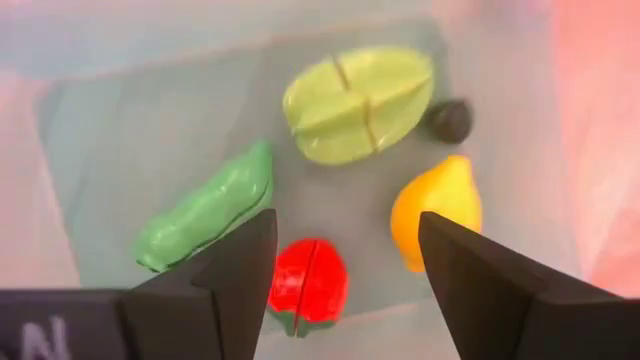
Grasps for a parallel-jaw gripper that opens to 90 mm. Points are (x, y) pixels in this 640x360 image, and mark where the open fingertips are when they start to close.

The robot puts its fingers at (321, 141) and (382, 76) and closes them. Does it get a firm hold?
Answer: No

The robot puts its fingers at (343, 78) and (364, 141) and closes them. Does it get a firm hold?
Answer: No

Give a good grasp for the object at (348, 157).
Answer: [[330, 45], [376, 172]]

